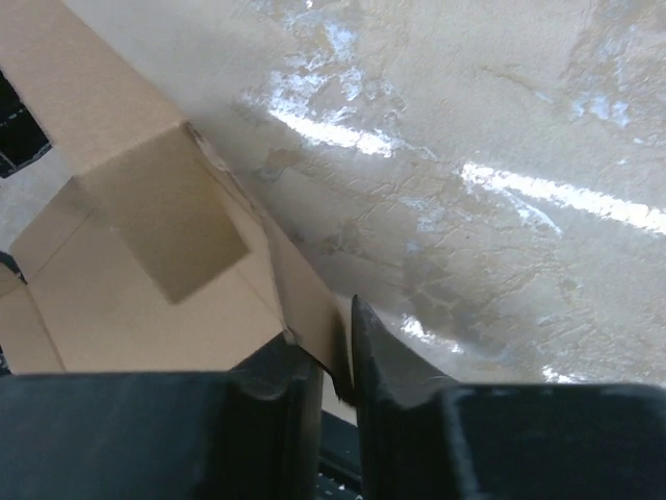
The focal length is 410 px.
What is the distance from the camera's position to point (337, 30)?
26.6cm

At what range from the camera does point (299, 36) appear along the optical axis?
0.276m

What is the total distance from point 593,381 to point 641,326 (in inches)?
9.01

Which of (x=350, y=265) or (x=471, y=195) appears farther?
(x=350, y=265)

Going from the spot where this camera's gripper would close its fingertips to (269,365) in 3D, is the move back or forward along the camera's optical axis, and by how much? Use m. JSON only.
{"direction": "back", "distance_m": 0.065}

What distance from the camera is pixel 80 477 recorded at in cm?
2.9

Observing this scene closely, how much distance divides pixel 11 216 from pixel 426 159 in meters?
0.384

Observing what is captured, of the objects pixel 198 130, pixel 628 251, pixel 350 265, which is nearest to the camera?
pixel 628 251

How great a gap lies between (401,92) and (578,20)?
0.332ft

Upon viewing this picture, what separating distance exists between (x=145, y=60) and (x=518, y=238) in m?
0.307

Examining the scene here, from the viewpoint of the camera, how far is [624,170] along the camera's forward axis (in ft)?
0.704

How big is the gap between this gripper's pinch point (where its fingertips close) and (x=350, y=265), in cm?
11.9

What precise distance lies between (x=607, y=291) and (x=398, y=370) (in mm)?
191

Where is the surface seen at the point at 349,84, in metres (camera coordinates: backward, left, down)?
(-0.265, -0.005, -0.111)

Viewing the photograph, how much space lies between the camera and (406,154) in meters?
0.254

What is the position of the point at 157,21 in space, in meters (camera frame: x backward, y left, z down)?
(-0.315, 0.143, -0.183)

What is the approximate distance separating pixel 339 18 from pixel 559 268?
0.207 m

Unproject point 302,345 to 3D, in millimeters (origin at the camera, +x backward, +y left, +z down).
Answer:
(-99, 9, 22)

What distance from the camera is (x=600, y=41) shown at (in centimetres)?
21.6

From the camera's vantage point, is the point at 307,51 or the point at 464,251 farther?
the point at 307,51

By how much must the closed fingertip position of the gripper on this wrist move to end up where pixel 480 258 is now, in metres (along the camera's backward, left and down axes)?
(-0.091, -0.083, -0.016)

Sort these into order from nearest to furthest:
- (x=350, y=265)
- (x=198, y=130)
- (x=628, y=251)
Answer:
(x=628, y=251)
(x=350, y=265)
(x=198, y=130)

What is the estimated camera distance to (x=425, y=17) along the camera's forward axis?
0.811 feet

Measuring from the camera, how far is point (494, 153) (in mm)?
236

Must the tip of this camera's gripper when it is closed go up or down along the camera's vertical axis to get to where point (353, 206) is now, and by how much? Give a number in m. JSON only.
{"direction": "up", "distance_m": 0.050}

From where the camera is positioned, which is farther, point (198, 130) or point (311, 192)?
point (198, 130)

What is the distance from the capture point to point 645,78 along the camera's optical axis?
0.210 metres
